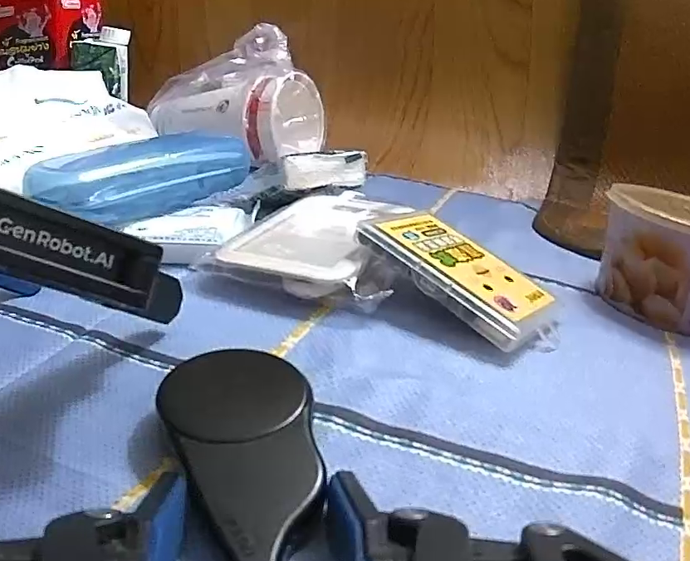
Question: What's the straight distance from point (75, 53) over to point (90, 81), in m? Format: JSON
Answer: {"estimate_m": 0.13}

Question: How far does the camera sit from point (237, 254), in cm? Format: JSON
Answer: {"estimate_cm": 29}

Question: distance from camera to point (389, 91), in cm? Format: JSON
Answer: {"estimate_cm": 57}

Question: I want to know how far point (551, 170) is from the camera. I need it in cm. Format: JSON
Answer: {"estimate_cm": 52}

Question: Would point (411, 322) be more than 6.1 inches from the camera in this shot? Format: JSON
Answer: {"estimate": true}

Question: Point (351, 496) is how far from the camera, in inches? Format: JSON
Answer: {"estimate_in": 5}

